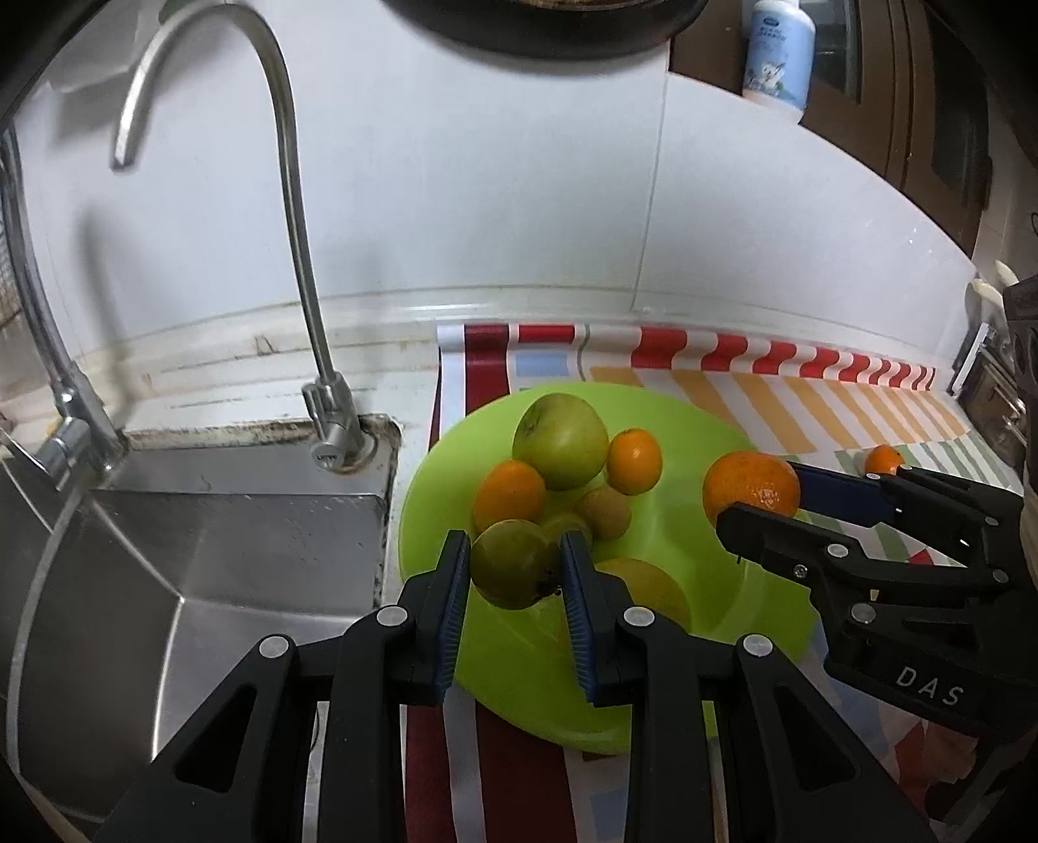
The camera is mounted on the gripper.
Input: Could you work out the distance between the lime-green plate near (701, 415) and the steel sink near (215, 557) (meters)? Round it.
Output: 0.33
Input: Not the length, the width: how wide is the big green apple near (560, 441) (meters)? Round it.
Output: 0.05
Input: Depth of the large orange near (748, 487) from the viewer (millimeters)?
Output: 125
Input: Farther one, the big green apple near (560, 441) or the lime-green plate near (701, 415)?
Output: lime-green plate
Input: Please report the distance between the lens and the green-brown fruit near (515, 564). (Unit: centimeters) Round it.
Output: 11
